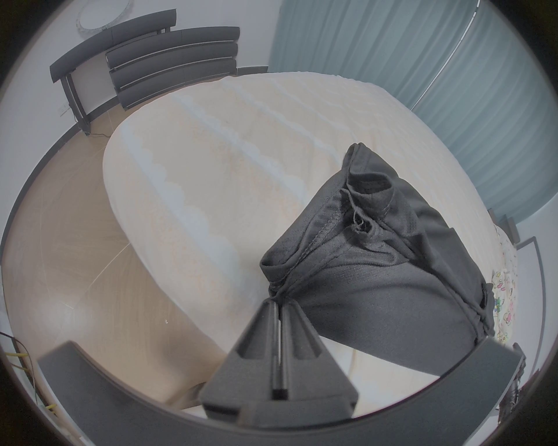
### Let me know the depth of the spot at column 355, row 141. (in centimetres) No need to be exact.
Roughly 19 cm.

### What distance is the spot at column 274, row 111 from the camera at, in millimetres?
Roughly 173 mm.

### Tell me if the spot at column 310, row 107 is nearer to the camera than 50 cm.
Yes.

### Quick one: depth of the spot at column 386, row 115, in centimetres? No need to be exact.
Roughly 33 cm.

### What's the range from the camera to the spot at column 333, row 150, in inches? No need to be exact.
Roughly 6 in.

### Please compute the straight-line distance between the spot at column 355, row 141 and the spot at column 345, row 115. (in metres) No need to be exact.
Roughly 0.09 m.

